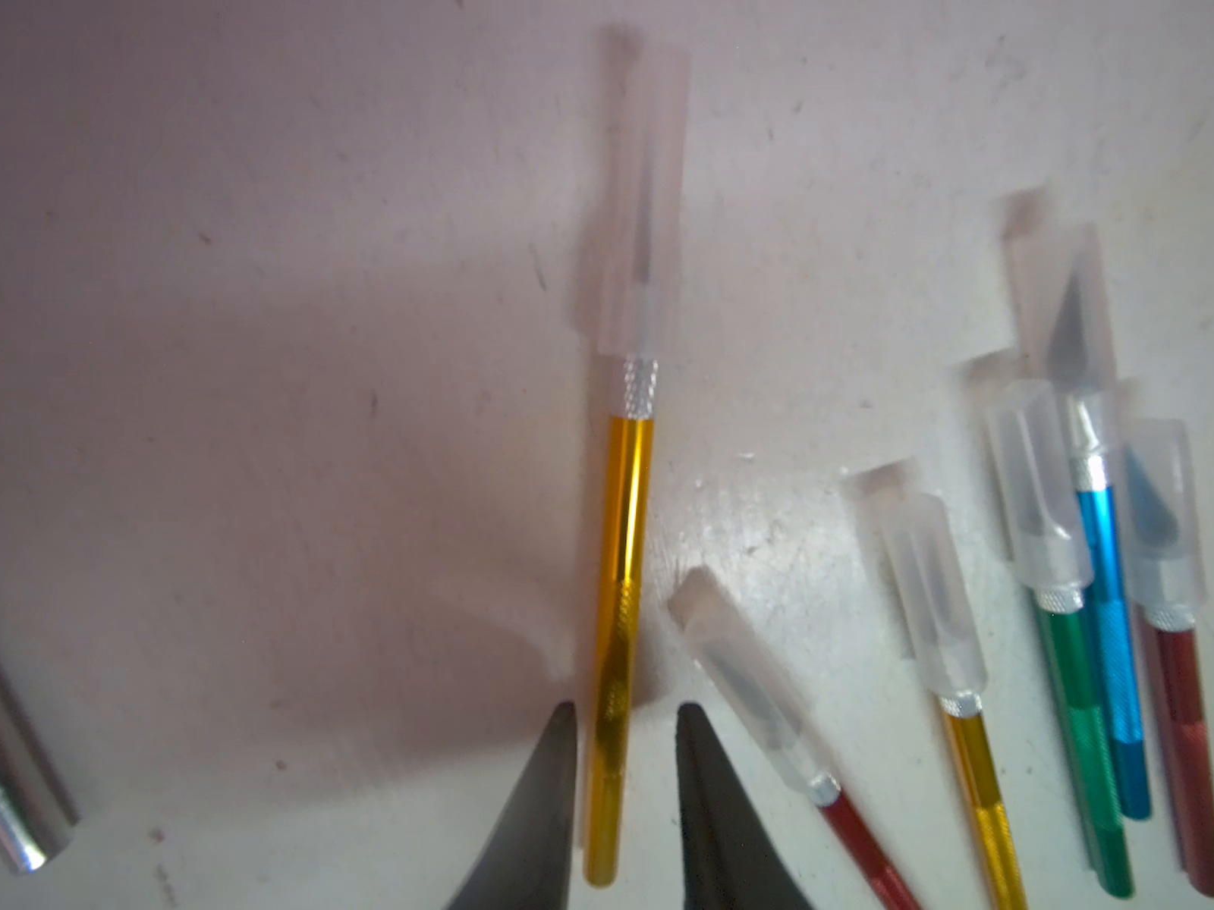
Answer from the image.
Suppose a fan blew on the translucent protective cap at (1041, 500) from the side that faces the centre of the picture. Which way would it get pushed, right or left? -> right
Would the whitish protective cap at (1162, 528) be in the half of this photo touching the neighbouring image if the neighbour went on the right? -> yes
